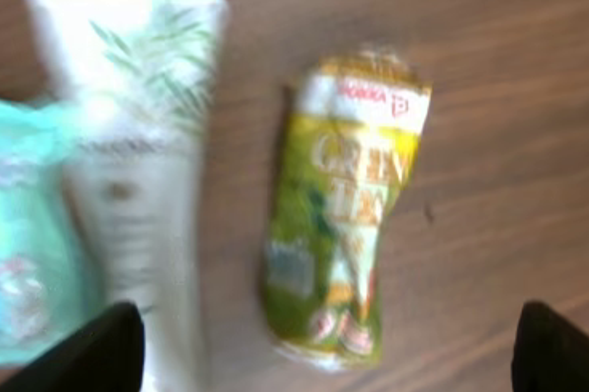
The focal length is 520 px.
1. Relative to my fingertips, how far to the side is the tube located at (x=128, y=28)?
My estimate is 7.8 cm to the left.
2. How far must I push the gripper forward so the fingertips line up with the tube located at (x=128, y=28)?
I'd say 14.2 cm.
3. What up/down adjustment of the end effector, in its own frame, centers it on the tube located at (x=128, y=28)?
It's 2.3 cm up in the gripper's frame.
